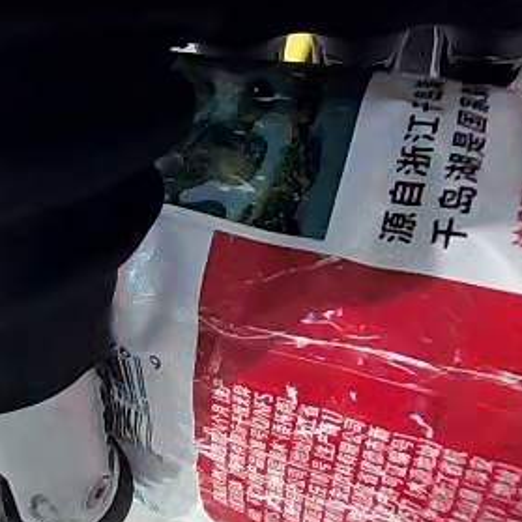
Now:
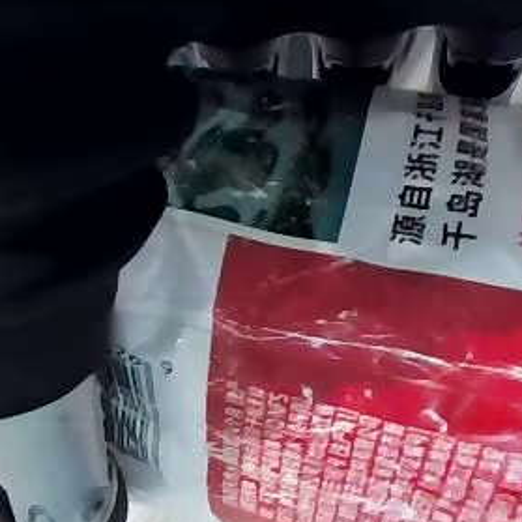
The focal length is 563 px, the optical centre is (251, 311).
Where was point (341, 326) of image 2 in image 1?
moved
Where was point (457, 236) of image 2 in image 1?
moved
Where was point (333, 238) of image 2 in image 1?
moved
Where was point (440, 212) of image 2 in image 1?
moved
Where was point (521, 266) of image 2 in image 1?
moved
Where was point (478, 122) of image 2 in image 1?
on the gripper
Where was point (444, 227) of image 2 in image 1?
moved
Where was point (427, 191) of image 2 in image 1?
moved
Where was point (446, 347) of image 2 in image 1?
moved
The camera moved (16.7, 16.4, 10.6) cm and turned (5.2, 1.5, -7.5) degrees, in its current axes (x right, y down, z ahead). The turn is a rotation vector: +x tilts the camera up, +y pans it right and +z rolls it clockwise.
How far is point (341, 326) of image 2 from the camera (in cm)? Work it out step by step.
In image 1: it moved, so can't triangulate
Estimated depth ≈ 7.8 cm
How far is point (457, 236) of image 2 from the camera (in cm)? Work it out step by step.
In image 1: it moved, so can't triangulate
Estimated depth ≈ 7.6 cm
